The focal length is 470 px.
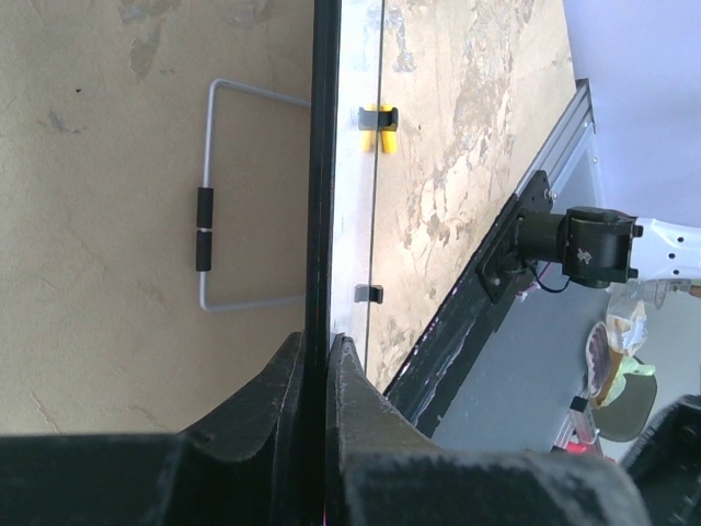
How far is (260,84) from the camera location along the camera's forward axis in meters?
0.33

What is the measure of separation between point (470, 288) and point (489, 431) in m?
0.24

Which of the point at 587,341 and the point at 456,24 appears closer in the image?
the point at 456,24

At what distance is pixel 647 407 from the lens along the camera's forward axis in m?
1.48

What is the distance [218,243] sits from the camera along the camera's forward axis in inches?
12.77

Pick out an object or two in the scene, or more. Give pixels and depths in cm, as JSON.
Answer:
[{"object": "black grip", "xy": [205, 225], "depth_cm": 31.3}]

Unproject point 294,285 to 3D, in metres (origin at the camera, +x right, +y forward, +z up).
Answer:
(-0.046, 0.379, -0.018)

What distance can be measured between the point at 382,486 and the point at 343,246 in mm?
92

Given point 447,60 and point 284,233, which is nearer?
point 284,233

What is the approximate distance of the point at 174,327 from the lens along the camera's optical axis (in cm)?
31.0

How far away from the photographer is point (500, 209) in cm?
61.0

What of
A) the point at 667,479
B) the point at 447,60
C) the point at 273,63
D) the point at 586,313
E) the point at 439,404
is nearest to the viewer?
the point at 667,479

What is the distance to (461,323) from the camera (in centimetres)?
57.1

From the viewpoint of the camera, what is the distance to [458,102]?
50.5cm

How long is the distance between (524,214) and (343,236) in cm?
55.6

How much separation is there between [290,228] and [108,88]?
156 mm

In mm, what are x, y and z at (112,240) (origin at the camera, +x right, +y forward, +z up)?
(-140, 274, 13)

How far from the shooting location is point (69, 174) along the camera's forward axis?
0.25 metres
